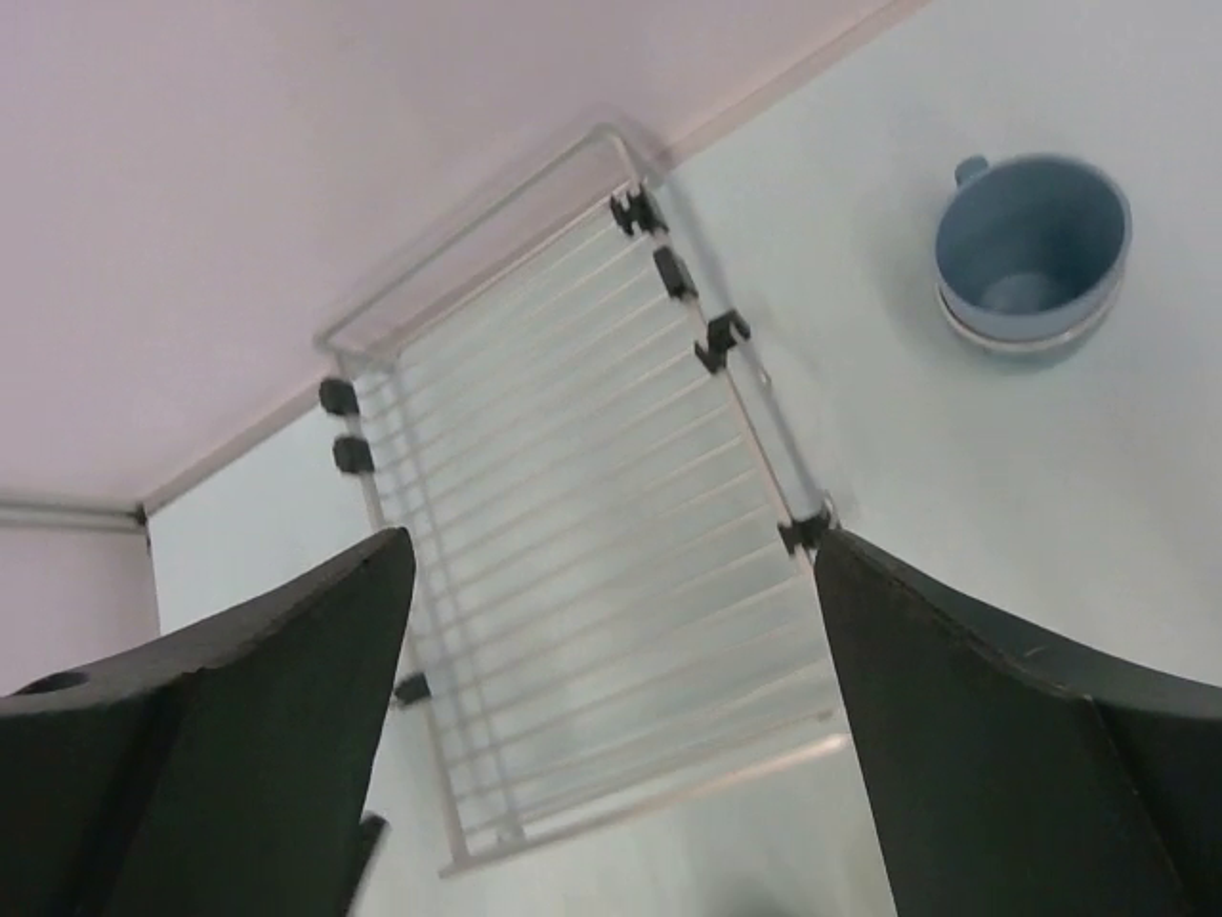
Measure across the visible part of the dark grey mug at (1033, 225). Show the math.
Real size ≈ 8.7 cm
Opposite edges: (1033, 155), (1033, 344)
Size in the image = 344 − 155 = 189 px
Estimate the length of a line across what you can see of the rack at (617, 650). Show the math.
Real size ≈ 46.1 cm
Opposite edges: (509, 195), (667, 803)
Size in the image = √((667 − 509)² + (803 − 195)²) = 628 px
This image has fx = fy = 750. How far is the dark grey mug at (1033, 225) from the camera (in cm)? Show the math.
Depth = focal length × real size / size in the image = 750 × 8.7 / 189 = 34.5 cm
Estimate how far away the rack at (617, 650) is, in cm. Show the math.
Depth = focal length × real size / size in the image = 750 × 46.1 / 628 = 55.1 cm
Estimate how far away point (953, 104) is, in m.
0.48
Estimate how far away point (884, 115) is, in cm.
50.1
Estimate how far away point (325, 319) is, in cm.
65.0
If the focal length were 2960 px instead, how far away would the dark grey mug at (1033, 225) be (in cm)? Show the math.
Depth = focal length × real size / size in the image = 2960 × 8.7 / 189 = 136.3 cm
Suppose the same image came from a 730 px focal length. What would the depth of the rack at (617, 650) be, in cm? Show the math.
Depth = focal length × real size / size in the image = 730 × 46.1 / 628 = 53.6 cm
